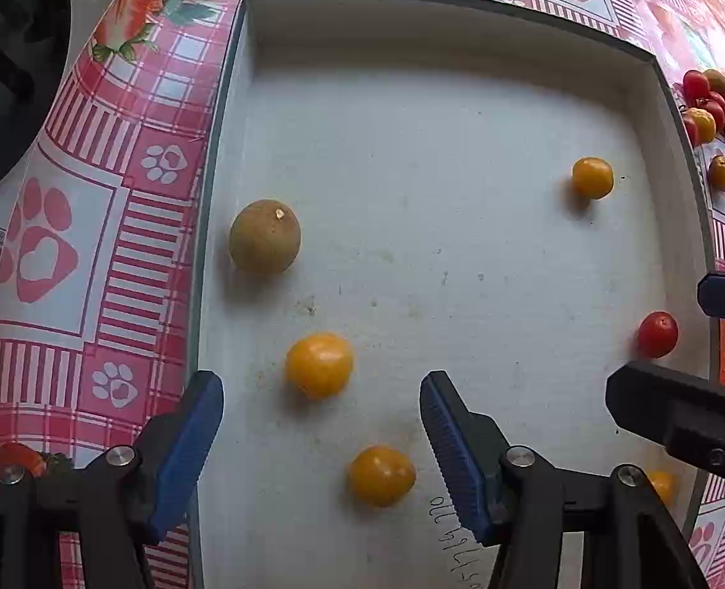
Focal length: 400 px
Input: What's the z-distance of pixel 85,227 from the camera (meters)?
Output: Estimated at 0.128 meters.
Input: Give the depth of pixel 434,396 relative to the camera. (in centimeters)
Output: Maybe 10.8 centimeters.
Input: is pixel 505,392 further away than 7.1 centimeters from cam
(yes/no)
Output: Yes
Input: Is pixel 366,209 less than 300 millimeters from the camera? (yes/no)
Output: Yes
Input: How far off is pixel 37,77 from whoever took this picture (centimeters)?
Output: Close to 45.2 centimeters.
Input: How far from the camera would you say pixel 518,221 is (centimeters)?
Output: I'd estimate 15.6 centimeters.
